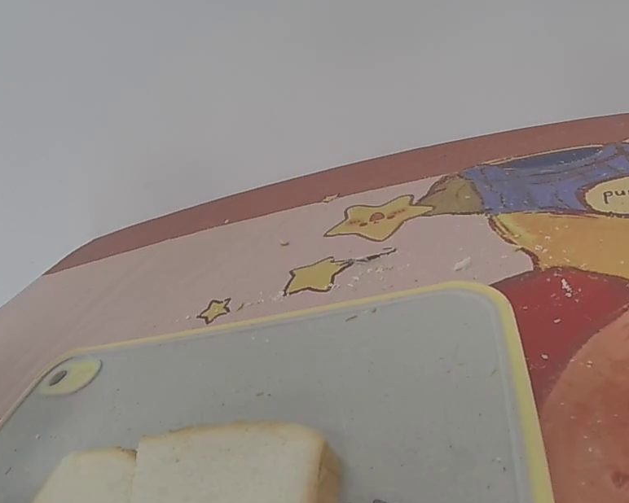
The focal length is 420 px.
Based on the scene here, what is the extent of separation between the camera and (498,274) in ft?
0.522

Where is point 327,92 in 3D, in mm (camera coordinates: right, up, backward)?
(10, 152, -389)

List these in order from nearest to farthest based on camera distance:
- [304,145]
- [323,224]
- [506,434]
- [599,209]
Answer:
[506,434], [599,209], [323,224], [304,145]

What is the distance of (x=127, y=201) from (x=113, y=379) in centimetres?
40.0

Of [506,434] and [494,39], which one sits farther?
[494,39]

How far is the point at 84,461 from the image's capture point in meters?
0.119

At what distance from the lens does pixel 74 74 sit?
0.478 metres

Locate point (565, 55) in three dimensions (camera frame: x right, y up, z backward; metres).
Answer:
(0.203, 0.169, -0.298)

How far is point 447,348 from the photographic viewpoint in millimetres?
127

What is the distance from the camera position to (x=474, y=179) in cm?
26.2

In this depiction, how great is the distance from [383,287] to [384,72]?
254 mm

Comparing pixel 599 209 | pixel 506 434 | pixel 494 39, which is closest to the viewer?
pixel 506 434

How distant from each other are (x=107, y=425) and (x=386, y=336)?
12.1 centimetres

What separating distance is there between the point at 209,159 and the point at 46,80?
0.271 m

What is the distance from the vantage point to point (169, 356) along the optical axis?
0.192 metres

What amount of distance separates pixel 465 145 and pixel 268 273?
20.9 centimetres

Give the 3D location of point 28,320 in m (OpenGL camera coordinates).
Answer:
(-0.276, -0.060, -0.362)

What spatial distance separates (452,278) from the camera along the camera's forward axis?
168mm

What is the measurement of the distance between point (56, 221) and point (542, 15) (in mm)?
683

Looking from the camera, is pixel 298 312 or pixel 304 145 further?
pixel 304 145

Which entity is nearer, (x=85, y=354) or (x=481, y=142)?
(x=85, y=354)

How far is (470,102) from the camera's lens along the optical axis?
34.6cm

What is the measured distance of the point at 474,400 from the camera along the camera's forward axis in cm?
10.4
